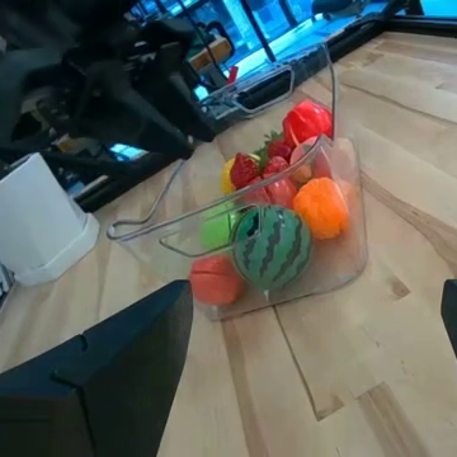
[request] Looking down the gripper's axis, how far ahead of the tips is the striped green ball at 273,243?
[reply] approximately 16.9 cm
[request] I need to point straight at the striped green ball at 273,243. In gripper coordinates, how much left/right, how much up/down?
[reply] left 2.3 cm, down 5.5 cm
